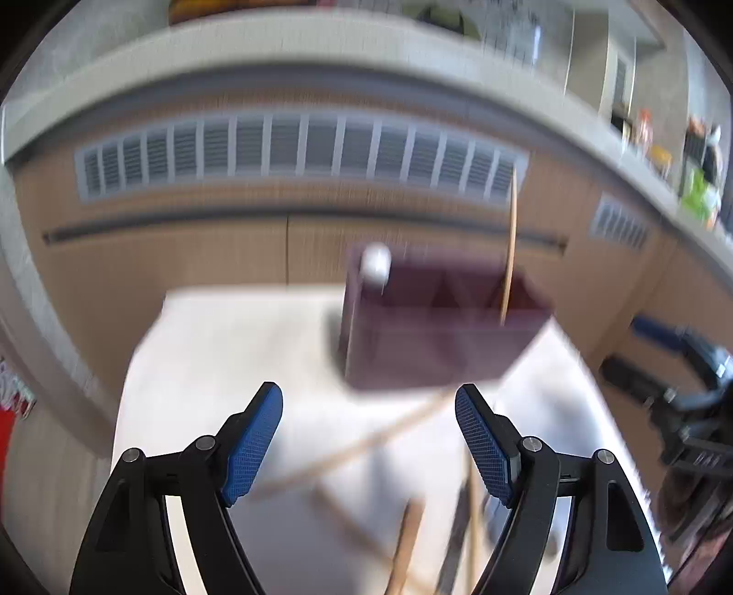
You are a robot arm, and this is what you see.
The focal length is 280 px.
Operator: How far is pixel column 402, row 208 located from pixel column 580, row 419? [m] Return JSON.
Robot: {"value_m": 0.319}
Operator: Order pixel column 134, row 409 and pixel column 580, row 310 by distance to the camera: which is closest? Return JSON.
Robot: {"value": "pixel column 134, row 409"}
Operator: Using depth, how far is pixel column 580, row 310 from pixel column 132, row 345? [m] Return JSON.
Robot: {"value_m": 0.880}
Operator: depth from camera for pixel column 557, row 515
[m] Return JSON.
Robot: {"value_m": 0.154}
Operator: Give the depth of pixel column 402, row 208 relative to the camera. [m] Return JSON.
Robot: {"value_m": 0.308}
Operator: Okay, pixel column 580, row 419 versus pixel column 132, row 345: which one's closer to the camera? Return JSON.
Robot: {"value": "pixel column 580, row 419"}
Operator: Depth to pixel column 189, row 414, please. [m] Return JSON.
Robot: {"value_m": 0.202}
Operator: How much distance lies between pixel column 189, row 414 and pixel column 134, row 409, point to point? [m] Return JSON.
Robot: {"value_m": 0.066}
